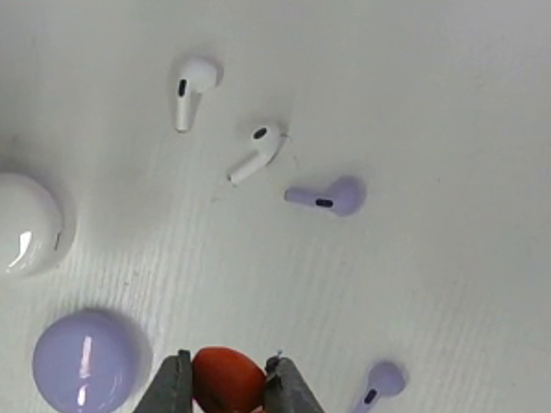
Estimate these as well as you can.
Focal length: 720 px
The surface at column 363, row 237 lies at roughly 0.33 metres from the camera.
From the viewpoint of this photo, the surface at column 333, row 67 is 0.33 metres away.
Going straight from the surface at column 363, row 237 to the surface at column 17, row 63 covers 0.18 metres.
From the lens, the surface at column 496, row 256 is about 0.32 metres away.
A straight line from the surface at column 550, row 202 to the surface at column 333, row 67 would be 0.11 metres long.
